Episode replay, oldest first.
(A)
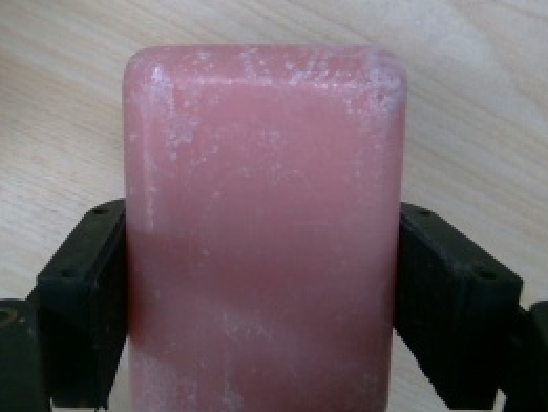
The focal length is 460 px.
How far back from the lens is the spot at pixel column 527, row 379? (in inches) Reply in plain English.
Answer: The camera is 3 in from the spot at pixel column 527, row 379.
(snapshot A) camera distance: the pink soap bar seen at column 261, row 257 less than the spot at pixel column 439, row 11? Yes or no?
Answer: yes
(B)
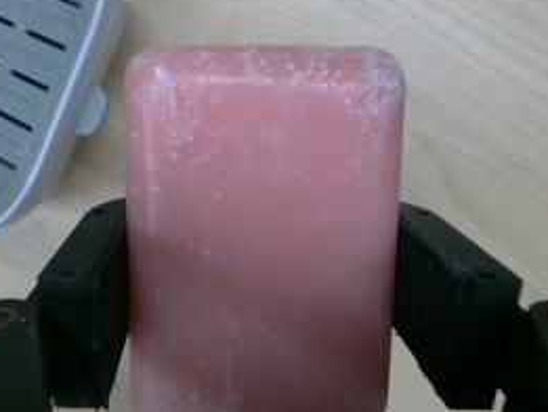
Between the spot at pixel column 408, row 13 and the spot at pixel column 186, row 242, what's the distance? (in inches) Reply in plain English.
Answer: Straight line: 7 in.
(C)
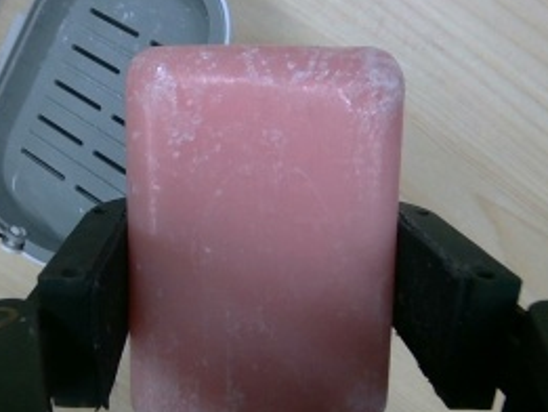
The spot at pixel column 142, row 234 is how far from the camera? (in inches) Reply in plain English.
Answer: That's 3 in.
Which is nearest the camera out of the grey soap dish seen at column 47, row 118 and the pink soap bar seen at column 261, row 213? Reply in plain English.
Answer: Going with the pink soap bar.
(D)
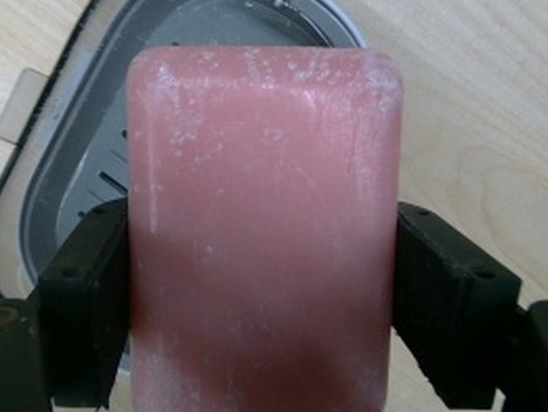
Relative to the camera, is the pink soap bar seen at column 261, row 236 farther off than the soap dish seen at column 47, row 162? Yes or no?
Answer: no
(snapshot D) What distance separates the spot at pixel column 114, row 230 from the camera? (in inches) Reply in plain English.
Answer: 3 in.
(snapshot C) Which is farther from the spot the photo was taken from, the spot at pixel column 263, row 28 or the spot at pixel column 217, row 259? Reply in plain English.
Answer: That would be the spot at pixel column 263, row 28.
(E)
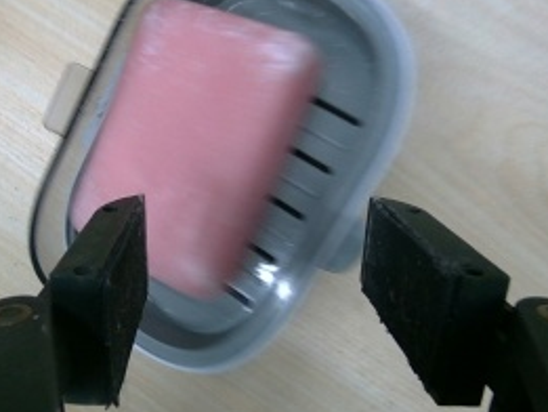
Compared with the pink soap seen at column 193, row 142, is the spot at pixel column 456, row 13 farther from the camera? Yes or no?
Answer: yes
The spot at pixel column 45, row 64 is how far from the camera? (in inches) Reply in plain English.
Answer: That's 7 in.
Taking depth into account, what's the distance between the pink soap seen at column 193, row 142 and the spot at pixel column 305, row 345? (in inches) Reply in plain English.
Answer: Roughly 4 in.
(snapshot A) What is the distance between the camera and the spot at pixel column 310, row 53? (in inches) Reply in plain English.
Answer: Depth: 3 in.
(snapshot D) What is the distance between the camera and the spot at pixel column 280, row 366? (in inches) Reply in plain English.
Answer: Roughly 3 in.
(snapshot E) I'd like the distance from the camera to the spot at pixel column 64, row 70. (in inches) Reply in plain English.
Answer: The spot at pixel column 64, row 70 sits about 7 in away.
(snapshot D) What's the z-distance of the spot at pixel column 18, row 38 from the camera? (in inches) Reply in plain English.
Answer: 6 in or so.
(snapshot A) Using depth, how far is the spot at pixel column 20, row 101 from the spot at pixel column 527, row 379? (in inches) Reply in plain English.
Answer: Looks like 6 in.
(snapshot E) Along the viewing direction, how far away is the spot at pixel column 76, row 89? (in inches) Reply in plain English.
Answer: Roughly 7 in from the viewpoint.
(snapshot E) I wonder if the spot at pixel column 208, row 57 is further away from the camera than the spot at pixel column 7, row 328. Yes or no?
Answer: yes
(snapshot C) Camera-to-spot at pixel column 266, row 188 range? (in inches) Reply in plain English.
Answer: About 3 in from the camera.
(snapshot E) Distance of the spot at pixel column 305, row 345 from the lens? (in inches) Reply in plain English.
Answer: That's 8 in.
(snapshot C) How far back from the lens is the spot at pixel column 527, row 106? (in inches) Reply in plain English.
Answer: The camera is 9 in from the spot at pixel column 527, row 106.
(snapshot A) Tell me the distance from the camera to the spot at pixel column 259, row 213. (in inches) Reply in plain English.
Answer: The camera is 3 in from the spot at pixel column 259, row 213.
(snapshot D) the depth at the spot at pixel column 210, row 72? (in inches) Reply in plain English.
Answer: It's about 3 in away.
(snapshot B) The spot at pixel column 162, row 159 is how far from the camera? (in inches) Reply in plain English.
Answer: Roughly 3 in from the viewpoint.
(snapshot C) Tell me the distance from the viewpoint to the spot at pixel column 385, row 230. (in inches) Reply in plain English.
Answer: Looks like 3 in.
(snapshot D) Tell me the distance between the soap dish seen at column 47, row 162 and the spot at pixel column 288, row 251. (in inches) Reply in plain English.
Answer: ~4 in
